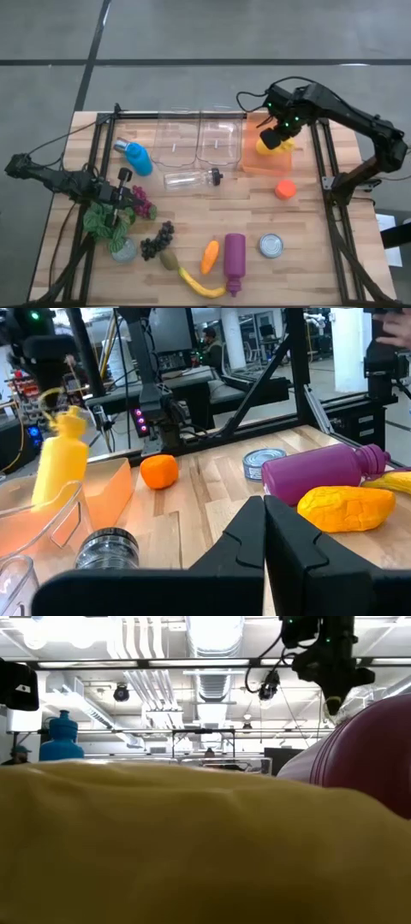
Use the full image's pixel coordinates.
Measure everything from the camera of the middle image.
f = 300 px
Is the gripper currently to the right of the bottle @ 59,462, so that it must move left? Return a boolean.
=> True
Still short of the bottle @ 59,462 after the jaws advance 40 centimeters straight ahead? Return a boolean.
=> False
